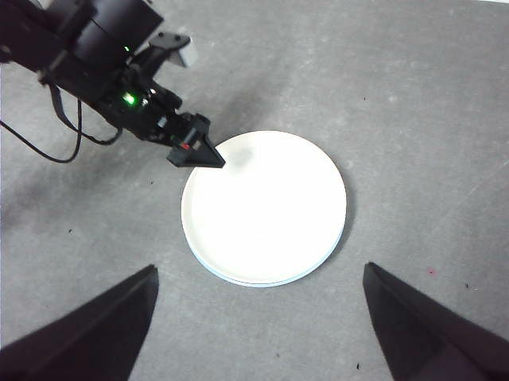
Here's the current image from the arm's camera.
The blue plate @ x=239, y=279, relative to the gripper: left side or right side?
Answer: left
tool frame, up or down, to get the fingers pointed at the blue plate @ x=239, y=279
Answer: down
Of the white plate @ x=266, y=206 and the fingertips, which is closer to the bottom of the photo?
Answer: the fingertips
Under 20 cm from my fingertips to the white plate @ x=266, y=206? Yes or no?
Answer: no
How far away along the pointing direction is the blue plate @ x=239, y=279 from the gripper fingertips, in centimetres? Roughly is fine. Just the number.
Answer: 23
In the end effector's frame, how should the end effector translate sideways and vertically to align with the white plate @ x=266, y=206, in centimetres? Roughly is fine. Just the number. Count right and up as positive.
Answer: 1, -12
